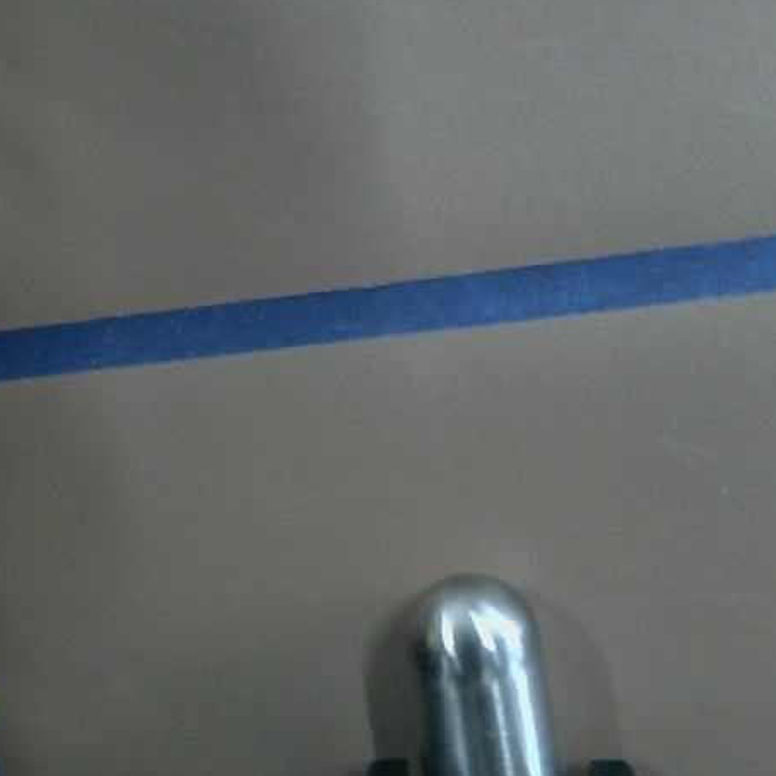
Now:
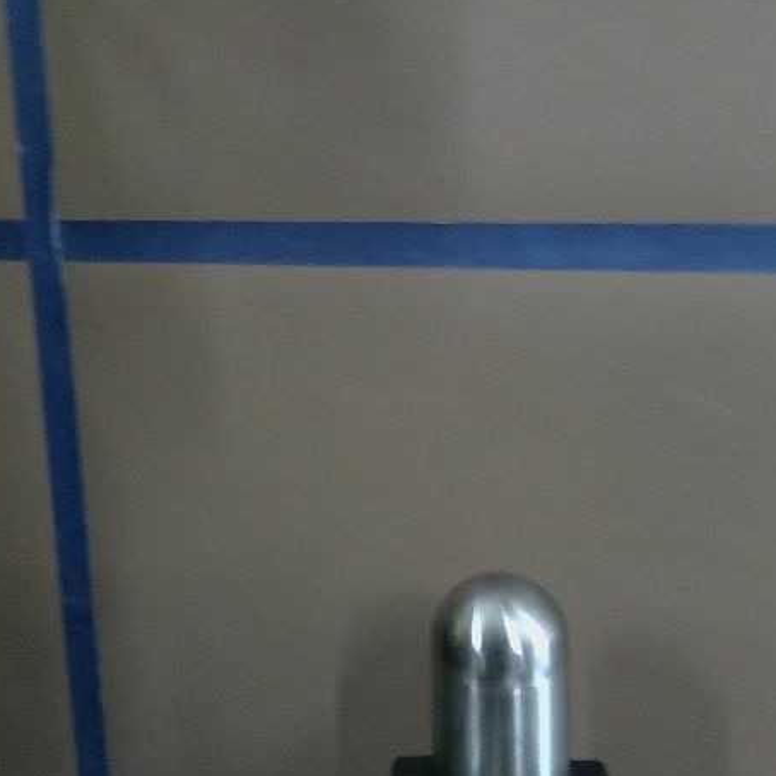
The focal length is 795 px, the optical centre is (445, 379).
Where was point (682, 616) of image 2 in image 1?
[587, 682]
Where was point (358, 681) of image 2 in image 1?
out of view
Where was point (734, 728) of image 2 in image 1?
out of view
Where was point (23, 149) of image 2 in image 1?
out of view
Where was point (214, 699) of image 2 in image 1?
out of view
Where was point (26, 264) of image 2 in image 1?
out of view
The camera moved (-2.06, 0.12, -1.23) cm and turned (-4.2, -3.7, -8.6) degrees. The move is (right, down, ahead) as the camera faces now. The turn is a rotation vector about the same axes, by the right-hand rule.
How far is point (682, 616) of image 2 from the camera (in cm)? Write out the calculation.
Match in image 1: (587, 682)
Lens distortion: small
With the camera's turn undone = (587, 682) rotated by (4.2, 3.7, 8.6) degrees = (594, 641)
Shift in x = 594 - 682 = -88 px
Pixels from centre = 594 - 445 = 149 px
Depth = (focal length * move right - pixels from centre * move ahead) / shift = (795 * (-2.06) - 149 * (-1.23)) / (-88) = (-1637.7 - (-183.27)) / (-88) = -1454.43 / (-88) = 16.5 cm
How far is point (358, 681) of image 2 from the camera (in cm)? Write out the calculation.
Match in image 1: out of view, so can't triangulate
Depth by eye ≈ 18.4 cm
